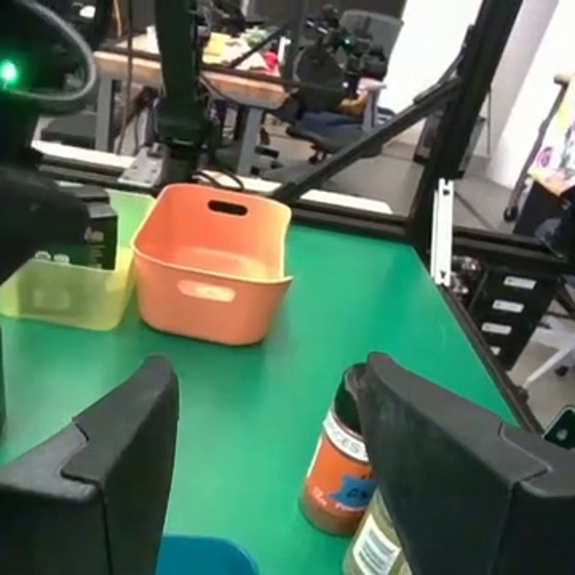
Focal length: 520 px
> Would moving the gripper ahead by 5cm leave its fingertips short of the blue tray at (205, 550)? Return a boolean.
True
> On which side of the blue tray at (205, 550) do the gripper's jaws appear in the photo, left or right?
Right.
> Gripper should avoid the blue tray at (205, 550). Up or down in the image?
Up.
